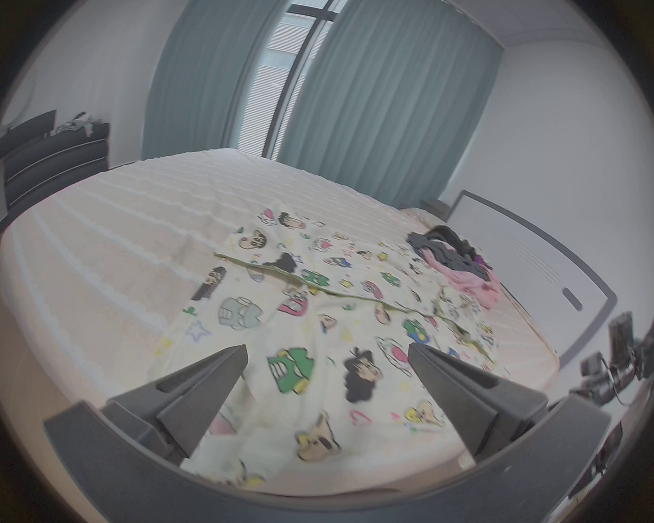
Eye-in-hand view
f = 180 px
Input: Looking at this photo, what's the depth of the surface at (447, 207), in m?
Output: 1.544 m
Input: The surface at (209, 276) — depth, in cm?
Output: 19.5 cm
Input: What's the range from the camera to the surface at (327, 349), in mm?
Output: 181 mm
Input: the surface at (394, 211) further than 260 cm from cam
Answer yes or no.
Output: no
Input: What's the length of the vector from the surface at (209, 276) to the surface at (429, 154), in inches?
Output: 80.3 in
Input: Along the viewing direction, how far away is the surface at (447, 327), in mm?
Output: 283 mm
